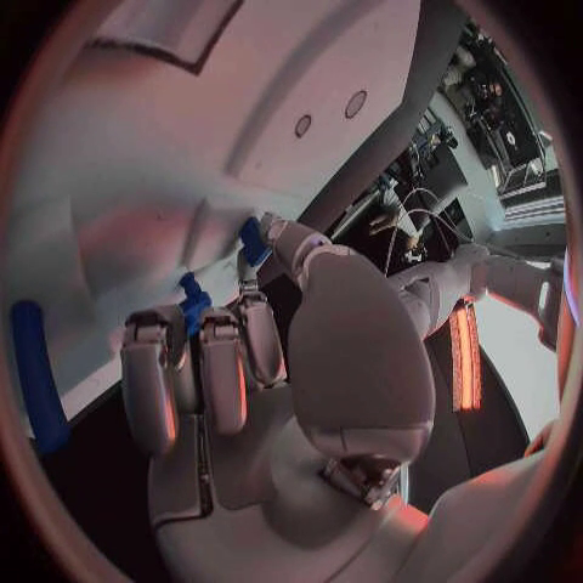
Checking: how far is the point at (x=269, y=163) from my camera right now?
Around 3.4in
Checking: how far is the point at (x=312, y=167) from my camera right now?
Around 5.0in
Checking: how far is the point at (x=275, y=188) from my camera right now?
Around 4.5in
